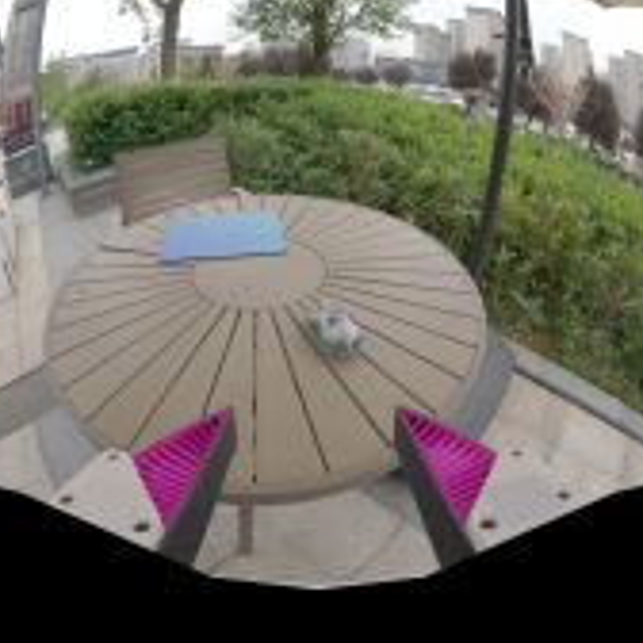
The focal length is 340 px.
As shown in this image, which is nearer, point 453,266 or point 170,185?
point 453,266

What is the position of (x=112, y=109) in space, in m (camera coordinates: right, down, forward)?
(-2.143, -2.087, 2.371)

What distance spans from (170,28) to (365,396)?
5595 mm

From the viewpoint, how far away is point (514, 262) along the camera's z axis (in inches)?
60.17

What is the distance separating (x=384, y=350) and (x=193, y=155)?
1189 millimetres

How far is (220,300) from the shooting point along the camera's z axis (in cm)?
52.2

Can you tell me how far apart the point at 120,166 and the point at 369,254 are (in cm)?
105.6

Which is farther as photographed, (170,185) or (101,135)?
(101,135)

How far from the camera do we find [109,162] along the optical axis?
2.72 m

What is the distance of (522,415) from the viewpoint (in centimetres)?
128.3

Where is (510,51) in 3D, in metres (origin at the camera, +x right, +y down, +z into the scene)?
(0.596, -0.803, 0.634)

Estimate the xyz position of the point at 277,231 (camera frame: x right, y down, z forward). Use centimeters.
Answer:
(-9.6, -19.5, 70.8)

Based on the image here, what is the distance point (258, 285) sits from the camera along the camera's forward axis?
0.56 metres

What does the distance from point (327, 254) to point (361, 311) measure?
0.18 metres

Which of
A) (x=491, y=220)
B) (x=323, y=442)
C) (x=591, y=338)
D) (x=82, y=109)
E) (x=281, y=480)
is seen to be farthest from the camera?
(x=82, y=109)

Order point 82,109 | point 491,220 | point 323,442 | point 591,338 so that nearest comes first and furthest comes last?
point 323,442, point 491,220, point 591,338, point 82,109

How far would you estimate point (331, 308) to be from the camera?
488 mm

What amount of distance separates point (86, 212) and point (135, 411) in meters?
3.19

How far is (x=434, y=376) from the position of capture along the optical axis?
0.43m

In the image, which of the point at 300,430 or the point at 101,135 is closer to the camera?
the point at 300,430

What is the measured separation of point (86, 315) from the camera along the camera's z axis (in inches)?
18.11

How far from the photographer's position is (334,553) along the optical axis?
0.94m

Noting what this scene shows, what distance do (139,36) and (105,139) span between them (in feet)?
9.73
